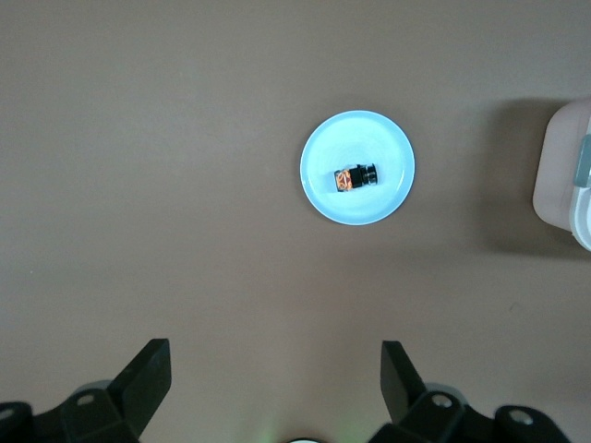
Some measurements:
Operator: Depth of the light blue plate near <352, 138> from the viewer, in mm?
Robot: 588
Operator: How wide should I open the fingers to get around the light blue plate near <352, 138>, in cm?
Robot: 18.6
